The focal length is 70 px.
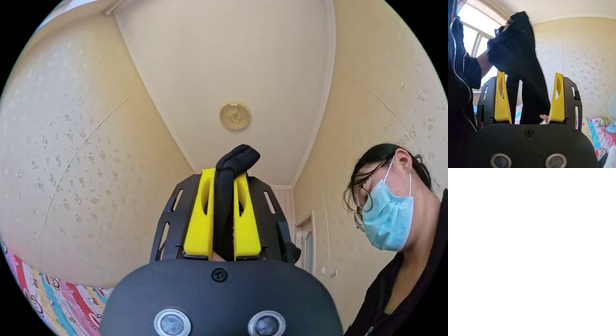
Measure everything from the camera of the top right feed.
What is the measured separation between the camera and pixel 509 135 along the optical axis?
0.152 ft

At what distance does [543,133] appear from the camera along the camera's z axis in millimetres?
49

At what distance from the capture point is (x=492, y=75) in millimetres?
1499

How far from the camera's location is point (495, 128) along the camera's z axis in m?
0.049

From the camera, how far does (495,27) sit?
1.280 meters

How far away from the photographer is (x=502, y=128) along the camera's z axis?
0.162 ft

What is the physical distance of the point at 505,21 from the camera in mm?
1297

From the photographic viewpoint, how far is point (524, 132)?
0.161 feet
